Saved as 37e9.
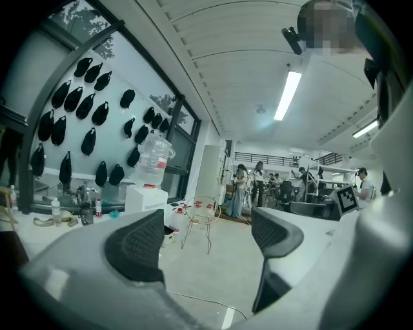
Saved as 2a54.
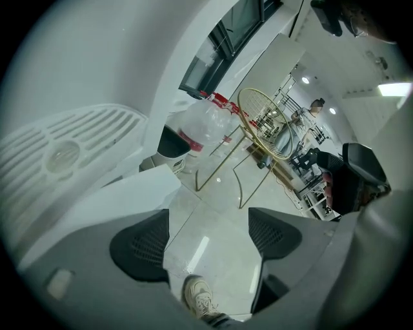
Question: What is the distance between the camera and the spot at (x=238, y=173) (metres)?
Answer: Roughly 1.07 metres from the viewpoint.

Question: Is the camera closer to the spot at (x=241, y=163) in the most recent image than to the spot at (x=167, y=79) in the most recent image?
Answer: no

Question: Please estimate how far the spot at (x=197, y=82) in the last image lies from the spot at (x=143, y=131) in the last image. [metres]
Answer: The distance is about 1.43 metres.

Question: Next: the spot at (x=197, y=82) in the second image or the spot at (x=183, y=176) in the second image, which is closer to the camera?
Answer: Going with the spot at (x=183, y=176) in the second image.

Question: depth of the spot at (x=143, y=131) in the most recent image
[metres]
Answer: 0.08 metres.

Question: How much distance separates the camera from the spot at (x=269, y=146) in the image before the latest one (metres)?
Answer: Close to 5.09 metres.

